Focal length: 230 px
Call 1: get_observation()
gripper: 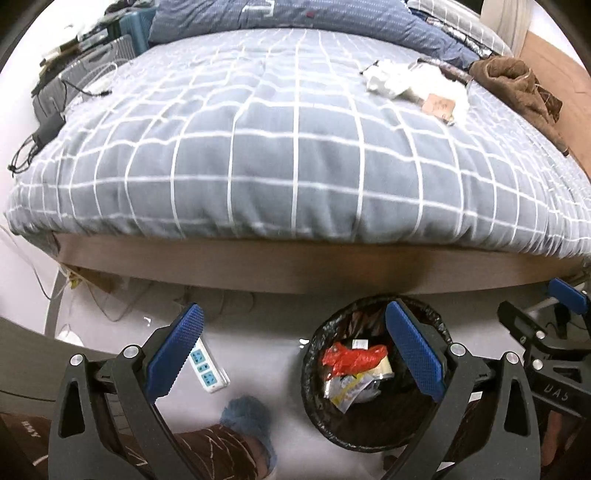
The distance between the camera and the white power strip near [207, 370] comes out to 485 millimeters.
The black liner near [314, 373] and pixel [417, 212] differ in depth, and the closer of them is pixel [417, 212].
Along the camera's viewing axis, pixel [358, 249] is 227 millimeters out.
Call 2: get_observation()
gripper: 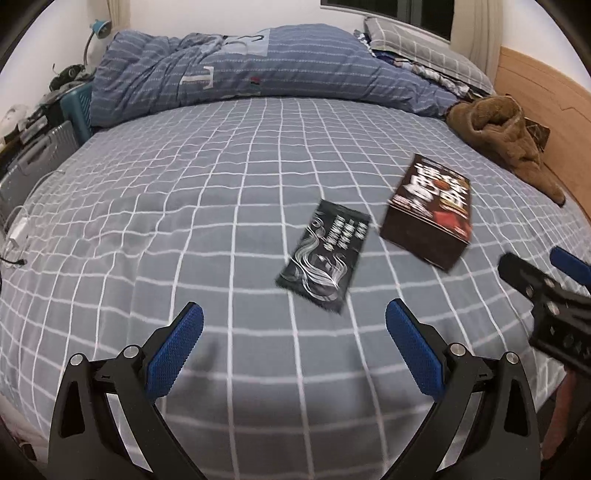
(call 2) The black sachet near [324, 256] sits 205 millimeters from the camera.
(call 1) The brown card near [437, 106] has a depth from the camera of 179 millimeters.
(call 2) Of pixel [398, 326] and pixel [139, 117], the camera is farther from pixel [139, 117].
